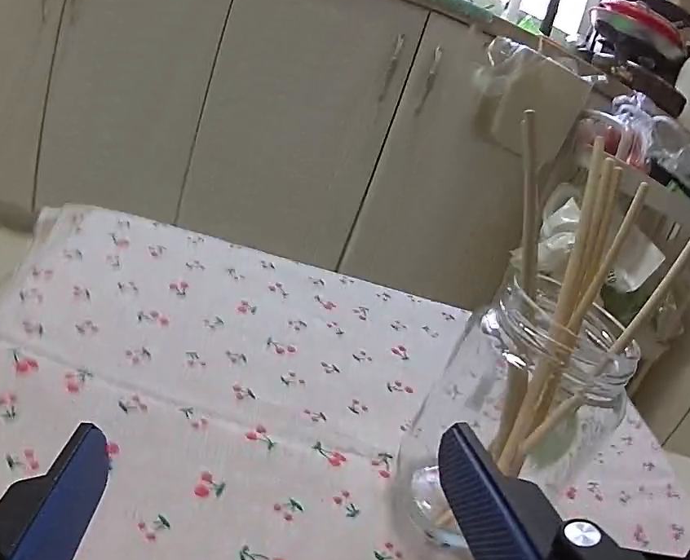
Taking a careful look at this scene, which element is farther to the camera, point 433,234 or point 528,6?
point 528,6

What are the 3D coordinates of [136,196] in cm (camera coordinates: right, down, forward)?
(-45.6, -19.0, 103.6)

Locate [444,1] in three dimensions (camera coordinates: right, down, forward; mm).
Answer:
(208, -536, 857)

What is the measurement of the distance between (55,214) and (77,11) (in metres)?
0.77

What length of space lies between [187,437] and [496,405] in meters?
0.14

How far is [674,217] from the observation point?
30.70 inches

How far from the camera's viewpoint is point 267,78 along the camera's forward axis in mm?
933

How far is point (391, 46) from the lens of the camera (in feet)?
2.98

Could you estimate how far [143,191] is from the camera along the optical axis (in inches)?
40.65

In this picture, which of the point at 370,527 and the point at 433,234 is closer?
the point at 370,527

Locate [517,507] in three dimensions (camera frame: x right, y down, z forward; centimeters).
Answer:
(3.3, 4.1, 8.3)

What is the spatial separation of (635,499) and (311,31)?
3.000 feet

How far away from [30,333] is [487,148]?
923mm

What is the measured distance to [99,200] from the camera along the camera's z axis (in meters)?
1.04

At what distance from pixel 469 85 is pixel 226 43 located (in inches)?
19.08

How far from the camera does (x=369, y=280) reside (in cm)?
112.1

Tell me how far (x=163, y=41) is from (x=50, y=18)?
27.8 centimetres

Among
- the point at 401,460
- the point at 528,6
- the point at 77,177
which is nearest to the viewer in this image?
the point at 401,460

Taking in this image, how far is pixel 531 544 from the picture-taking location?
0.07m

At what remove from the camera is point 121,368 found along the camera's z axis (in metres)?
0.23

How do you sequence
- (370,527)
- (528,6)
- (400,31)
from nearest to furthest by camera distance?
1. (370,527)
2. (400,31)
3. (528,6)

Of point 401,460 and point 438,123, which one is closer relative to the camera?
point 401,460

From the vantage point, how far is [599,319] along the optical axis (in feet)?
0.67
